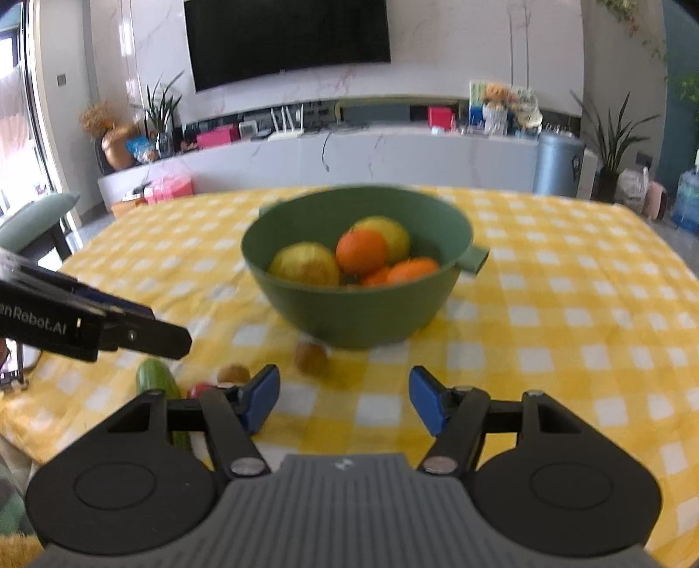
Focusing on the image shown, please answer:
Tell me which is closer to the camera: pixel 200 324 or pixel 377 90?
pixel 200 324

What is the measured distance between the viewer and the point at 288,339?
281 millimetres

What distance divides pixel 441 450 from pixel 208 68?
219.7 cm

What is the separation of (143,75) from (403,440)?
260.5 cm

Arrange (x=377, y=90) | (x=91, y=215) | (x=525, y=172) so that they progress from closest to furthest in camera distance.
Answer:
1. (x=525, y=172)
2. (x=377, y=90)
3. (x=91, y=215)

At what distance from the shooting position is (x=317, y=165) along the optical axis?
166.7cm

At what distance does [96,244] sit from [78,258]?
2.14 inches

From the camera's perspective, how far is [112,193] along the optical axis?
78.52 inches

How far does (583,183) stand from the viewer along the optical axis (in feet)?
4.512

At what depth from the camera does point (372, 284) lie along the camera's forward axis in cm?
27.0

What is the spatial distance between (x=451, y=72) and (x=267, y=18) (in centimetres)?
107.8

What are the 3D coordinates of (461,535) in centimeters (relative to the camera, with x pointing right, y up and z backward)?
(1.7, -3.4, -3.5)

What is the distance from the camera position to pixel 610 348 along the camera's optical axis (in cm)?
22.5

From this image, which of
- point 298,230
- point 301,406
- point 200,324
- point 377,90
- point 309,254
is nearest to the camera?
point 301,406

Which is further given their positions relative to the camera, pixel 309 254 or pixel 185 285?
pixel 185 285

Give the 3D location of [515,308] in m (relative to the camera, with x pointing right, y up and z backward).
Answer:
(0.164, -0.014, -0.285)

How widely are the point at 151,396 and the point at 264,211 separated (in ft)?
0.838

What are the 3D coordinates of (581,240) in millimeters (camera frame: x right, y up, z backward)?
(340, 76, -377)

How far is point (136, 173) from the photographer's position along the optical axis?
1865 millimetres

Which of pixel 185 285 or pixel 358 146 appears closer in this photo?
pixel 185 285

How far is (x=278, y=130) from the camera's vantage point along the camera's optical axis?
1773 millimetres

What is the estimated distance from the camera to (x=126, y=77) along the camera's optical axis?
1.607 meters

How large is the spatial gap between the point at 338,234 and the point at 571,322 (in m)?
0.261
